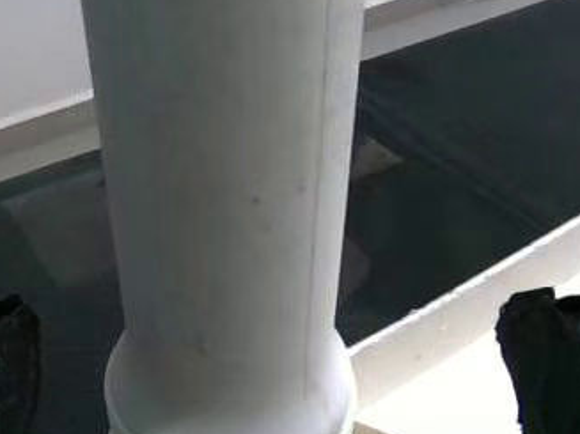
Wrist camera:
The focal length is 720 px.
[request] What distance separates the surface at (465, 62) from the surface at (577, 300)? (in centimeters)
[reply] 32.0 centimeters
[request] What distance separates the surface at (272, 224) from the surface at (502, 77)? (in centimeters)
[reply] 30.9 centimeters
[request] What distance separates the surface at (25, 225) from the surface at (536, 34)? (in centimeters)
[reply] 30.9 centimeters
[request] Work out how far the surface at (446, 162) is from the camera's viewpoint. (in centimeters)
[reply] 32.7 centimeters
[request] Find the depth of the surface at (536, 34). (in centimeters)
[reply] 42.9 centimeters
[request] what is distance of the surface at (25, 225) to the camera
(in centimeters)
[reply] 26.7 centimeters
